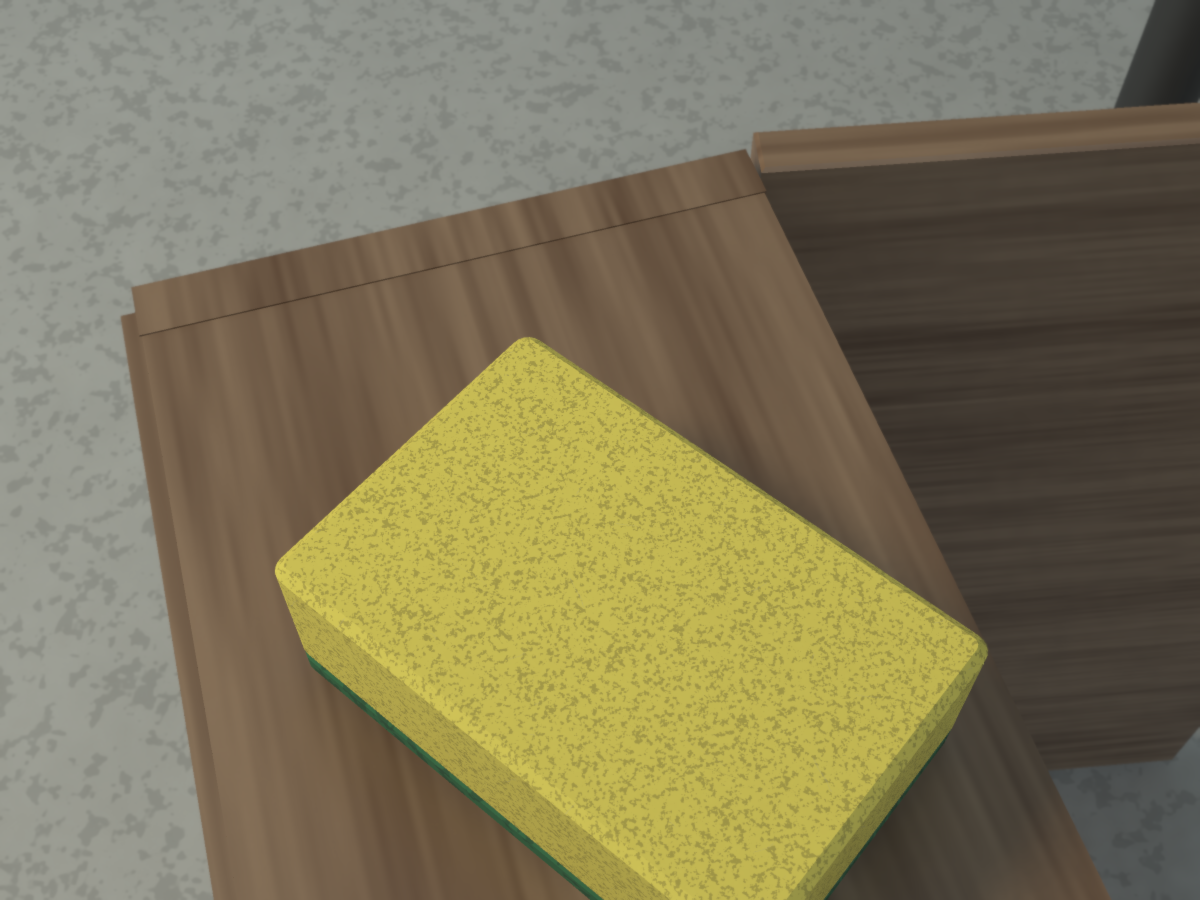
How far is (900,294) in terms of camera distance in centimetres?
41.2

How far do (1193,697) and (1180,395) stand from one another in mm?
263

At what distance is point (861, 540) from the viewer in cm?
30.8

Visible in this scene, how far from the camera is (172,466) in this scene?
31.9 centimetres

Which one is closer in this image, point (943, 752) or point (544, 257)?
point (943, 752)

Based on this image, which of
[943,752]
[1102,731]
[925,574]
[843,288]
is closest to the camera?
[943,752]

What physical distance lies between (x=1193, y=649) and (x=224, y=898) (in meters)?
0.485

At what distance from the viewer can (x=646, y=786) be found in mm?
239

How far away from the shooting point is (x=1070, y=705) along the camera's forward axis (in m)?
0.673

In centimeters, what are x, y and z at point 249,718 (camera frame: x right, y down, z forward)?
(-6.7, 5.2, 28.7)

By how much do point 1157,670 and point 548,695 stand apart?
1.561 feet

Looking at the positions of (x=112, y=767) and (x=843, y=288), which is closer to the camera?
(x=843, y=288)

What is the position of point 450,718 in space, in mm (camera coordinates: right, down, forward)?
(-25, 45, 247)

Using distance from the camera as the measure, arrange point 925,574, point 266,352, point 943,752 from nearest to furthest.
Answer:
point 943,752
point 925,574
point 266,352

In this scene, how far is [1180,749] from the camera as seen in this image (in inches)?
28.87

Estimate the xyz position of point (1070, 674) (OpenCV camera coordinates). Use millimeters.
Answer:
(203, 97, 644)

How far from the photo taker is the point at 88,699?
768 millimetres

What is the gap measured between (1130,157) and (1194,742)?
0.470m

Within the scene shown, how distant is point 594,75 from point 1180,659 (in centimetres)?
57.2

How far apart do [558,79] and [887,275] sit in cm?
65.5

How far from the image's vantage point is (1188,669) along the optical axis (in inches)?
25.61

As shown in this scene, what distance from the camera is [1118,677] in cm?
65.1
